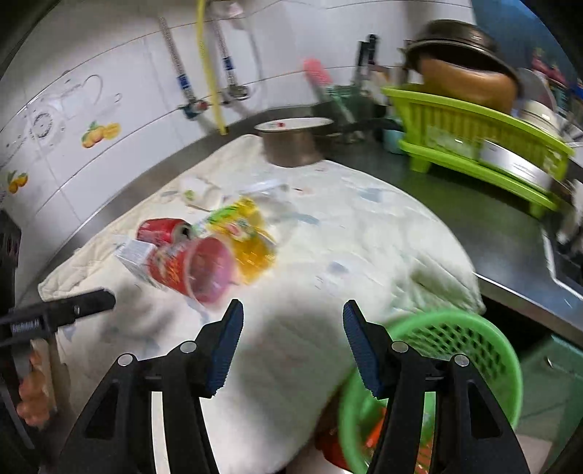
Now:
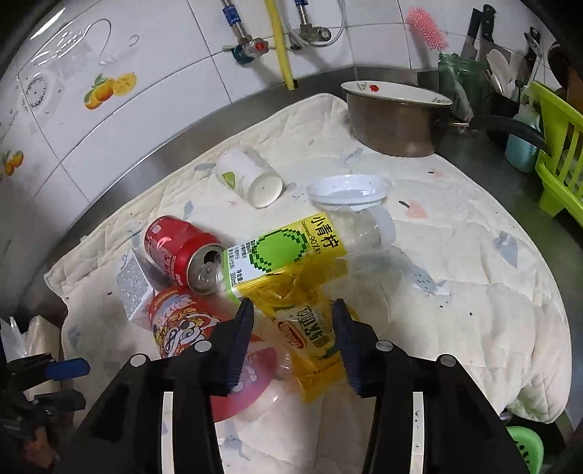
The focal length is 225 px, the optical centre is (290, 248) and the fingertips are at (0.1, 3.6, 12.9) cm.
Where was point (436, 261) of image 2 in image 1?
[319, 210]
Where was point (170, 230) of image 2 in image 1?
[156, 224]
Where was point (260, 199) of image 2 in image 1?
[210, 204]
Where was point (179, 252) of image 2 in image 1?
[167, 229]
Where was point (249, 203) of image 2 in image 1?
[203, 209]
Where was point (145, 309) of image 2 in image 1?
[147, 260]
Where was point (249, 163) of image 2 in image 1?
[200, 183]
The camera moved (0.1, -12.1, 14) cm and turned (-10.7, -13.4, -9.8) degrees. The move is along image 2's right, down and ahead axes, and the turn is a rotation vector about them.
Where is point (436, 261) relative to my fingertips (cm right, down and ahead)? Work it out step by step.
Match in image 1: (319, 210)
Lens distortion: significant, but it mostly cancels in the depth
With the camera's turn undone = (319, 210) rotated by (10.7, 13.4, 9.8) degrees = (389, 172)
Disparity in y = 172 - 261 = -89 px
Pixels from centre = 172 - 248 = -76 px
Depth = (focal length * move down - pixels from centre * move ahead) / disparity = (225 * (-12.1) - (-76) * 14) / (-89) = (-2722.5 - (-1064)) / (-89) = -1658.5 / (-89) = 18.6 cm
Right of the camera ≈ 14.2 cm
Down from the camera ≈ 1.4 cm
Offset = (right, down, depth) - fingertips = (14.2, 1.4, 18.6) - (0.1, 3.6, 12.9) = (14.1, -2.2, 5.7) cm
If I closed now, would that point be between the fingertips? no
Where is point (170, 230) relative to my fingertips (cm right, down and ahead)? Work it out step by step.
Match in image 1: (156, 224)
Lens distortion: too large to triangulate
Estimated depth ≈ 22.0 cm
Right of the camera ≈ -13.1 cm
Down from the camera ≈ -2.0 cm
Offset = (right, down, depth) - fingertips = (-13.1, -2.0, 22.0) - (0.1, 3.6, 12.9) = (-13.2, -5.6, 9.1) cm
If I closed now, would that point be between the fingertips? no
